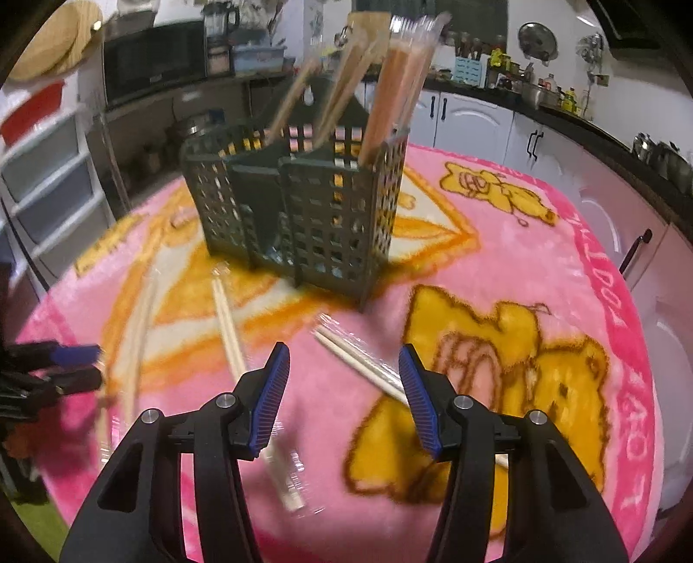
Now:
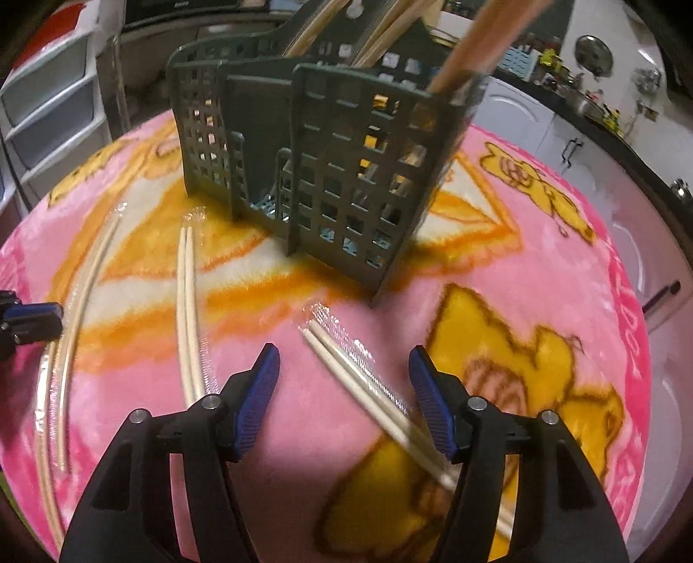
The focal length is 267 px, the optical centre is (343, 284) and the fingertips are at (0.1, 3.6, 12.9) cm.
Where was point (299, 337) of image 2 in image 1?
[312, 337]
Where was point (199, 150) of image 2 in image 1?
[215, 220]
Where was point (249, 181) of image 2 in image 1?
[259, 238]
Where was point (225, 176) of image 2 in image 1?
[240, 238]
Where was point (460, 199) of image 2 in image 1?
[422, 221]
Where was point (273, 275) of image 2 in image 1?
[288, 302]
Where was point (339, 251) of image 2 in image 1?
[330, 277]
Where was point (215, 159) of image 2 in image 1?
[230, 226]
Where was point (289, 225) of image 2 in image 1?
[293, 266]
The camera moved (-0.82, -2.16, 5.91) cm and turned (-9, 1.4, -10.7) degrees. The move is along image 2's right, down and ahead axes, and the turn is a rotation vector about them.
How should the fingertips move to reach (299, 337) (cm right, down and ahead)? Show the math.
Same point in image 1: (312, 337)
Lens distortion: small
Corrected for the turn = (312, 337) rotated by (9, -1.4, 10.7) degrees = (301, 288)
Shift in y = 288 - 337 = -49 px
Pixels from centre = 288 - 284 = 4 px
Depth = (focal length × move down - pixels from centre × move ahead) / shift = (267 × (-2.16) - 4 × 5.91) / (-49) = (-576.72 - 23.64) / (-49) = -600.36 / (-49) = 12.3 cm
Right of the camera = (x - centre x) × depth / focal length = (299 - 343) × 12.3 / 267 = -2.0 cm
Down from the camera = (y - centre y) × depth / focal length = (337 - 284) × 12.3 / 267 = 2.4 cm
Offset = (right, down, depth) - fingertips = (-2.0, 2.4, 12.3) - (0.1, 3.6, 12.9) = (-2.1, -1.2, -0.6) cm
Between the fingers? maybe
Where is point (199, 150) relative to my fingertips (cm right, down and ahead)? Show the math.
Same point in image 1: (215, 220)
Lens distortion: too large to triangulate
Depth by eye ≈ 14.4 cm
Right of the camera ≈ -9.8 cm
Down from the camera ≈ -9.1 cm
Offset = (right, down, depth) - fingertips = (-9.8, -9.1, 14.4) - (0.1, 3.6, 12.9) = (-9.9, -12.7, 1.5) cm
Between the fingers? no
